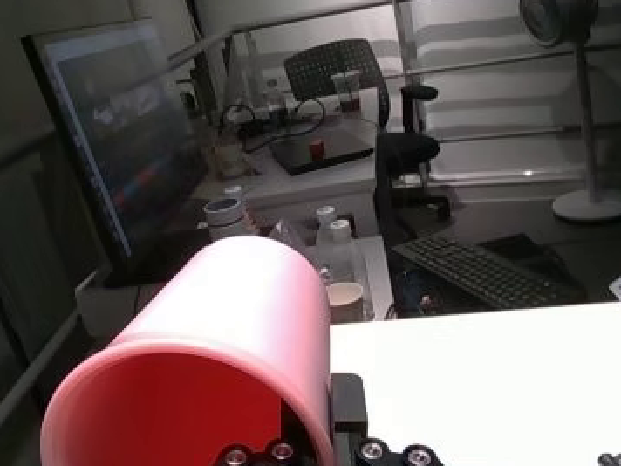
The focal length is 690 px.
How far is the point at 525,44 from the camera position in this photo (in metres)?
3.009

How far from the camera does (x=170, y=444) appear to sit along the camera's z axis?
205 mm

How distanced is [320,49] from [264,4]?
1.491ft

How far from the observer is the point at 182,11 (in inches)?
123.45

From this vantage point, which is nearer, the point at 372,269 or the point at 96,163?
the point at 96,163

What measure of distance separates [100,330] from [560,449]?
91.8 centimetres

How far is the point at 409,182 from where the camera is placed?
3367 millimetres

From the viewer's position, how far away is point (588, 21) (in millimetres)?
2542

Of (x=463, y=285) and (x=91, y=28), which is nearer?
(x=91, y=28)

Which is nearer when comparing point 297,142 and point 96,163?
point 96,163

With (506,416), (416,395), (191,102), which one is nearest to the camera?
(506,416)

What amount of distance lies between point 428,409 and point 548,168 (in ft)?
9.191

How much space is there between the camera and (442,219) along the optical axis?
3.186 meters

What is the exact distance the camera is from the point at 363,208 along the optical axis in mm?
1544

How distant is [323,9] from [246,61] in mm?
466

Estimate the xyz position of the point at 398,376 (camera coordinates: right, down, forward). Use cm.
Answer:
(8.7, 14.2, 69.0)

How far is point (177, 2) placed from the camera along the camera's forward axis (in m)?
3.055

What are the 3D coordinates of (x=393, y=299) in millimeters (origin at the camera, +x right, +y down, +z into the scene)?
(159, 127, 1332)

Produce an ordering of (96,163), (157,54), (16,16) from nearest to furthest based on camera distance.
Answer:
1. (96,163)
2. (157,54)
3. (16,16)

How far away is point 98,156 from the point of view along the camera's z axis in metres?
1.005

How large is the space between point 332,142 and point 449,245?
22.34 inches

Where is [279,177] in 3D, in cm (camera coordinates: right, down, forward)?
(-7.5, -13.8, 167.5)

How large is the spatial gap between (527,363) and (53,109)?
681mm
